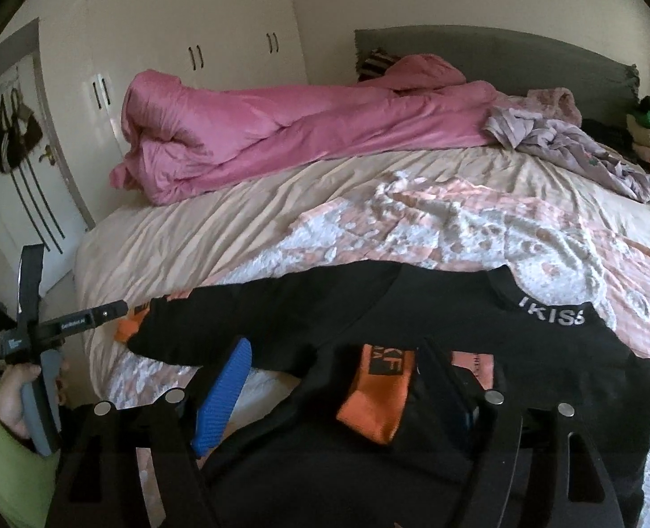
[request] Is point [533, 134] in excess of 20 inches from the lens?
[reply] yes
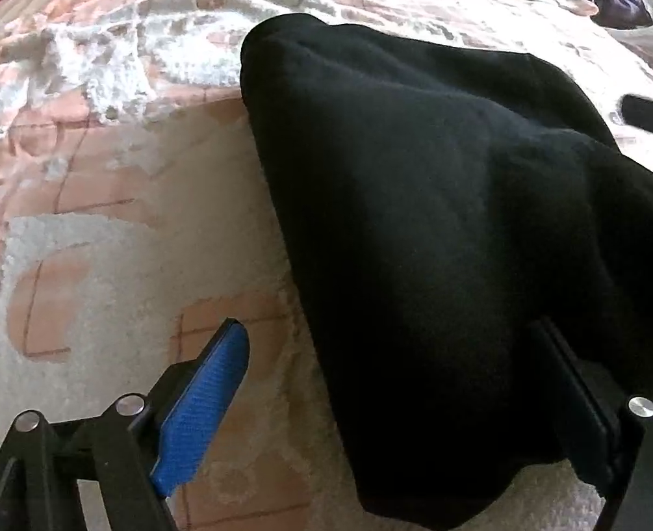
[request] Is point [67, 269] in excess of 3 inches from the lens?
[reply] yes
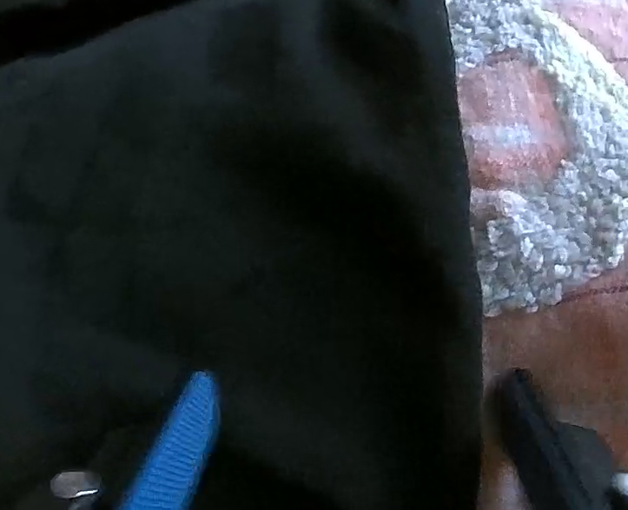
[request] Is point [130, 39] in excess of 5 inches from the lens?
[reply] yes
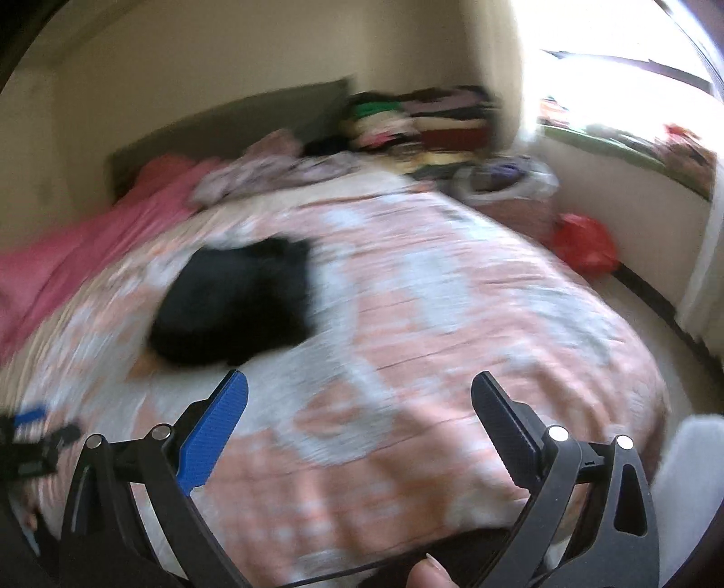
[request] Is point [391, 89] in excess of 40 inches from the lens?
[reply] yes
